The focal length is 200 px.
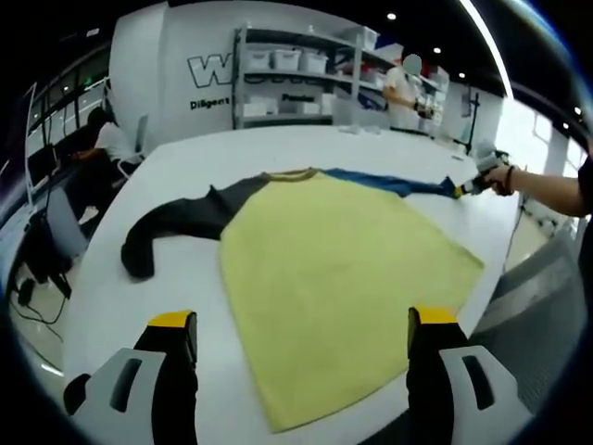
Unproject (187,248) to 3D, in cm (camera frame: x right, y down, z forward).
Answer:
(-15.9, 3.8, 24.4)

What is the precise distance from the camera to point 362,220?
316 millimetres

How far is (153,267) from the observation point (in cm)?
20.7

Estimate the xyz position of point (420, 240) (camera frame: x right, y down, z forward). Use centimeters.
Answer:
(19.6, 3.0, 27.9)

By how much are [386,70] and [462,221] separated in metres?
3.642

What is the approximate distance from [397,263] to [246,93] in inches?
108.22

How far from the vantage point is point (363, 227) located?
300 millimetres

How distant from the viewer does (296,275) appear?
0.220 metres

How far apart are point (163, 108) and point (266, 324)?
8.988 ft

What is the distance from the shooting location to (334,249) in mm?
257

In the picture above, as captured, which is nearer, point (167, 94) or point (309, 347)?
point (309, 347)

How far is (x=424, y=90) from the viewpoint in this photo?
3.062 meters

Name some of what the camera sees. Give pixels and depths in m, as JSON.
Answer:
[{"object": "blue sleeve", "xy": [389, 185], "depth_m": 0.425}, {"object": "black sleeve", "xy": [176, 222], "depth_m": 0.264}, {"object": "white table", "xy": [185, 158], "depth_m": 0.577}, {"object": "person", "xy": [403, 93], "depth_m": 1.311}]

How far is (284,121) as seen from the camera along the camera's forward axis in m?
2.512

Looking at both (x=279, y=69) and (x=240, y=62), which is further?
(x=279, y=69)

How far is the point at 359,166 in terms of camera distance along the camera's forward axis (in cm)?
54.5

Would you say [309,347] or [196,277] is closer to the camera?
[309,347]

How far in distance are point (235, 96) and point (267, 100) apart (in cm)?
46.1
